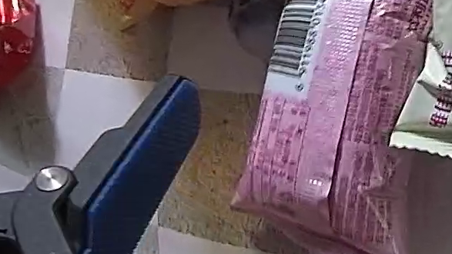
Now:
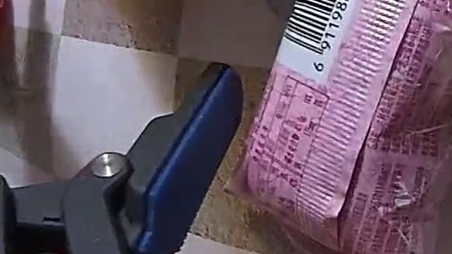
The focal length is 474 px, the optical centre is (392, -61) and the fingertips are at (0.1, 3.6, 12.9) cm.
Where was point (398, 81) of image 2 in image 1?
[359, 88]
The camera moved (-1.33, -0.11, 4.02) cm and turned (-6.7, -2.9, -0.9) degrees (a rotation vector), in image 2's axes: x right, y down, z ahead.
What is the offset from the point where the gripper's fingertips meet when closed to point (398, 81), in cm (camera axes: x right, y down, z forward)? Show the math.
In image 1: (359, 88)
Lens distortion: too large to triangulate
Estimated depth ≈ 9.5 cm
Right of the camera = (x - centre x) * depth / focal length = (398 - 392) * 9.5 / 474 = 0.1 cm
Down from the camera = (y - centre y) * depth / focal length = (81 - (-61)) * 9.5 / 474 = 2.8 cm
Offset = (right, down, depth) - fingertips = (0.1, 2.8, 9.5) - (0.1, 3.6, 12.9) = (0.0, -0.8, -3.4) cm
Is that point where the fingertips would close? maybe
